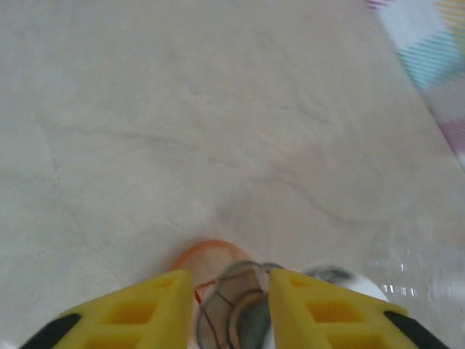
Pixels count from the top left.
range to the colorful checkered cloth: 0.474 m
